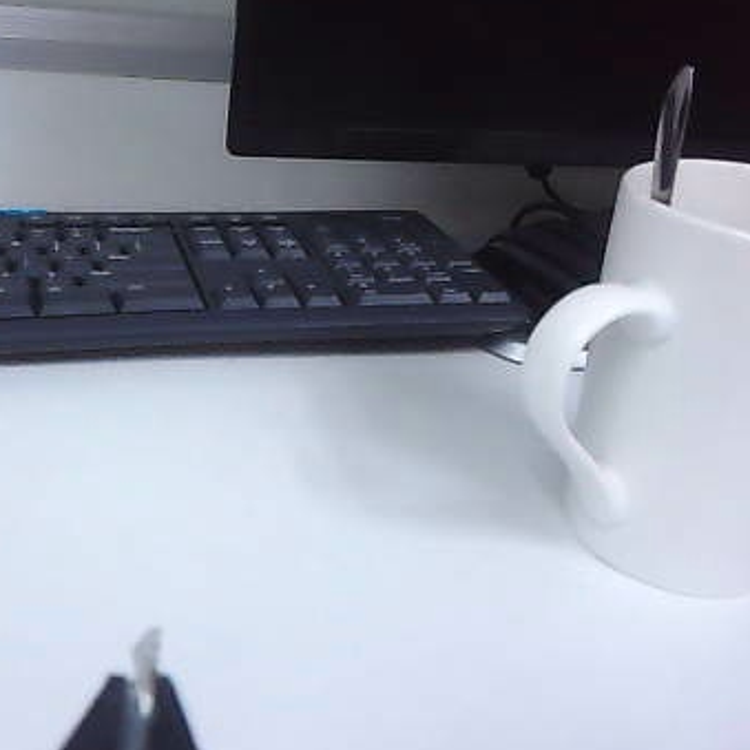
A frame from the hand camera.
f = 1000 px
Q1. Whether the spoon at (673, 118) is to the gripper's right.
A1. Yes

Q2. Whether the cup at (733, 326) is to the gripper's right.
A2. Yes

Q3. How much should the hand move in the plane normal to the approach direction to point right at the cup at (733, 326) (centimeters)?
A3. You'd move 14.6 centimeters to the right and 6.3 centimeters down.

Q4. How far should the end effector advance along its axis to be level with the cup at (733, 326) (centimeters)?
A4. 18.3 centimeters in the pointing direction.

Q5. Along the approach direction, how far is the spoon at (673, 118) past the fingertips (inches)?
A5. Close to 8.3 inches.

